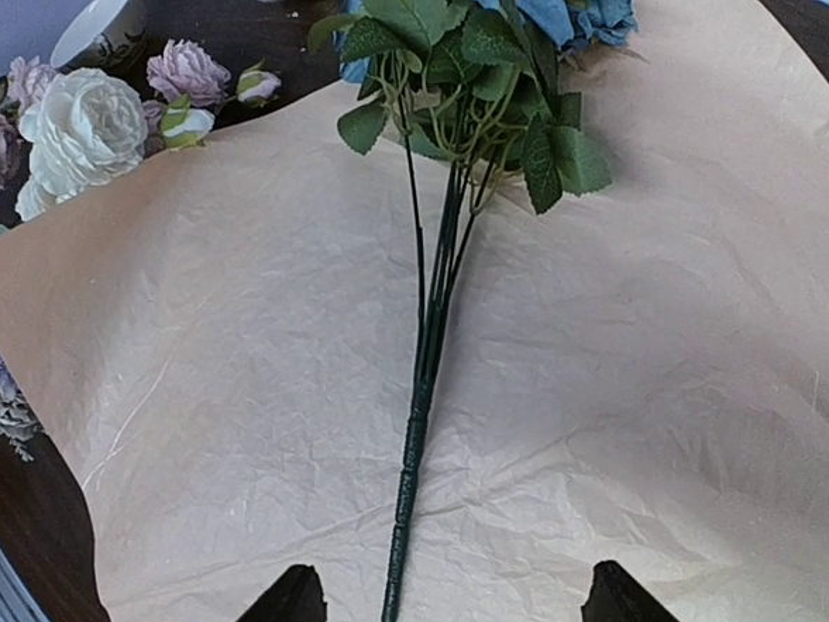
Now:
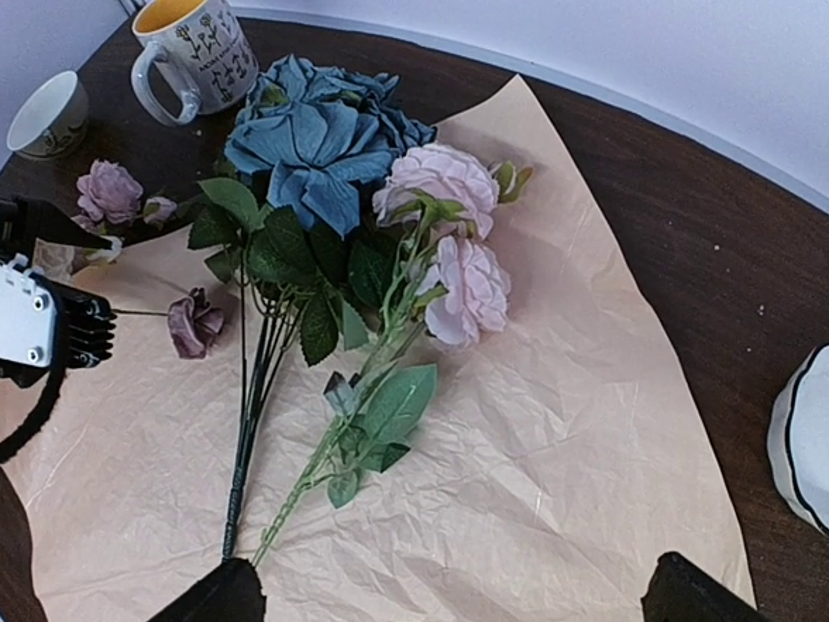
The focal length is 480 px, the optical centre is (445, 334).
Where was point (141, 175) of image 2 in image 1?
[227, 62]
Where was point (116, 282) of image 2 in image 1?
[203, 173]
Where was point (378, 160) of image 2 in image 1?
out of view
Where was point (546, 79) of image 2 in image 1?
out of view
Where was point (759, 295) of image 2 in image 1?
out of view
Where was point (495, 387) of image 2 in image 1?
[749, 250]
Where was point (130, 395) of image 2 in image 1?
[230, 313]
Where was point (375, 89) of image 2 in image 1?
out of view
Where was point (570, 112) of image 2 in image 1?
out of view
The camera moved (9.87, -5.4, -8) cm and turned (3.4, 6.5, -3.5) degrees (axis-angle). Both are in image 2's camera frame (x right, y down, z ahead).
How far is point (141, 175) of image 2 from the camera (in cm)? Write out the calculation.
In image 1: (227, 62)
Lens distortion: too large to triangulate
Estimated depth: about 39.2 cm
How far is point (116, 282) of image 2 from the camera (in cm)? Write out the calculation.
In image 1: (203, 173)
Lens distortion: too large to triangulate
Estimated depth: about 35.2 cm
